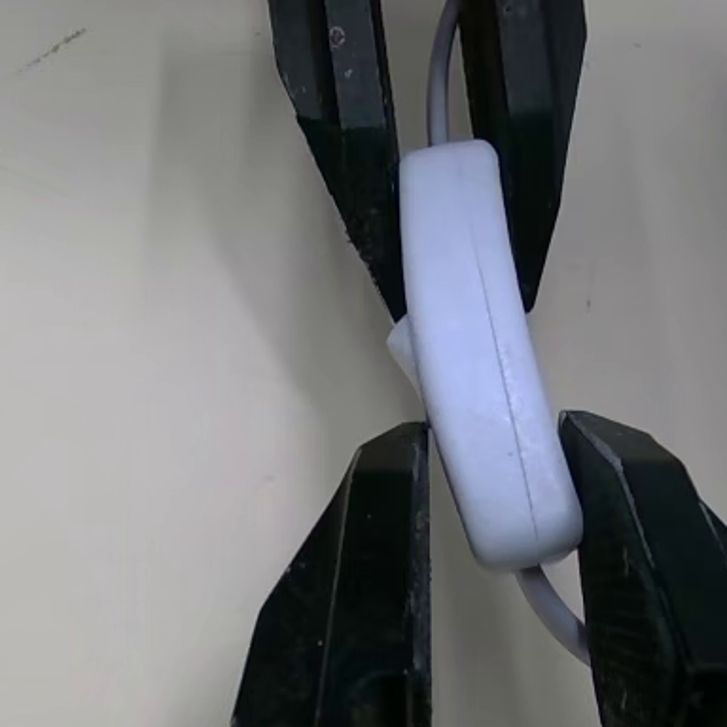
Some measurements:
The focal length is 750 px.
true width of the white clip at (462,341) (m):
0.016
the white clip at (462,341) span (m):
0.056
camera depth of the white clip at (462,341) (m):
0.091
